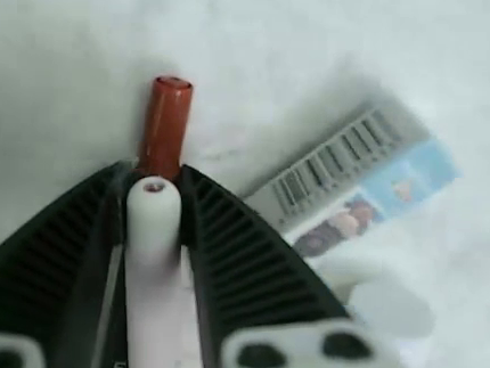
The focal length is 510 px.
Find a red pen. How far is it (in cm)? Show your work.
Pixel: (165, 117)
Endpoints: (145, 123), (185, 130)
Apparent size = sqrt((185 - 145)**2 + (130 - 123)**2) = 41 px
Real size ~ 1.0 cm
Distance = focal length * real size / apparent size = 510 * 1.0 / 41 = 12.4 cm
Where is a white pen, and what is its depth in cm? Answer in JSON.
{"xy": [153, 227], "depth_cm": 12.0}
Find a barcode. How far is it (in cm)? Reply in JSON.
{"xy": [331, 163], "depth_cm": 12.8}
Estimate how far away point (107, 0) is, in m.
0.125
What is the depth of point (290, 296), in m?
0.091
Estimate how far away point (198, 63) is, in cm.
12.8
